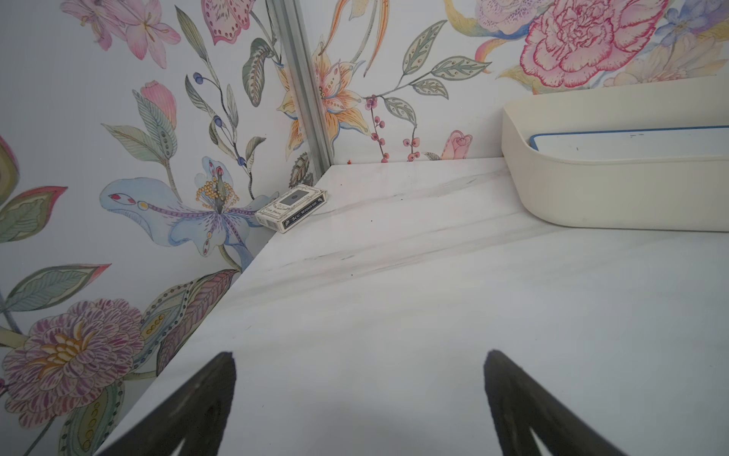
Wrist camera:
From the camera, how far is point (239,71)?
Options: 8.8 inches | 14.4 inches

14.4 inches

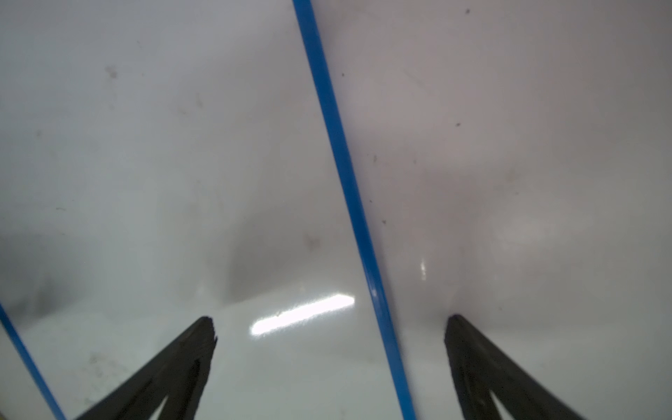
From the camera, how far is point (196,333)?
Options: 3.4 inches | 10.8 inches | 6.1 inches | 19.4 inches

3.4 inches

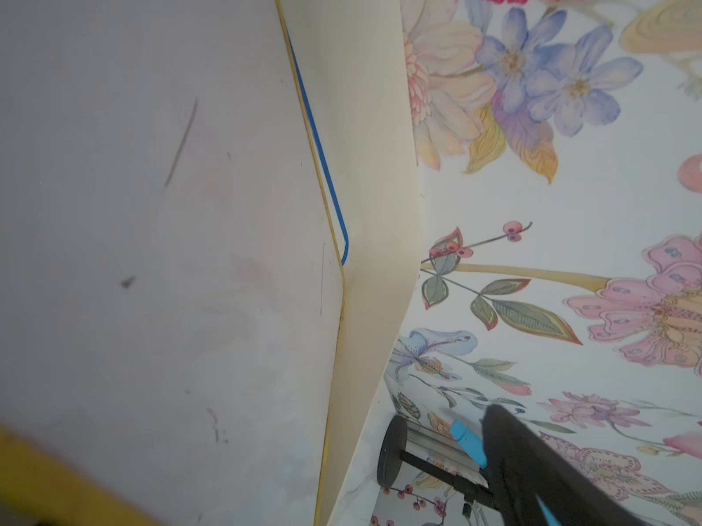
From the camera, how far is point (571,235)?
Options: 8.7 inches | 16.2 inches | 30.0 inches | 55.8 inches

8.7 inches

